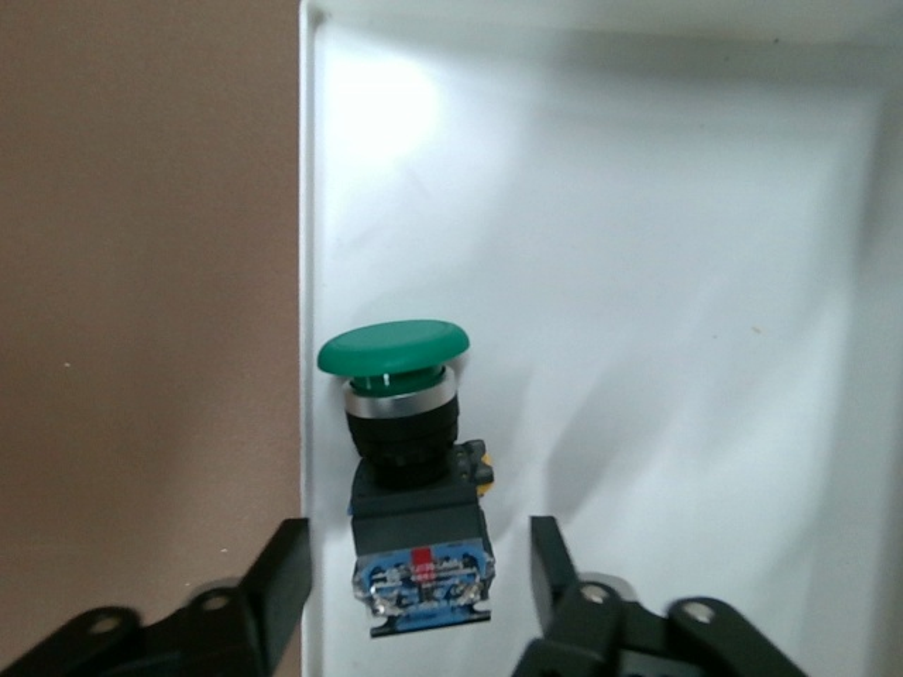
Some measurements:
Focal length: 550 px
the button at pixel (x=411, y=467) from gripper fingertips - 0.023 meters
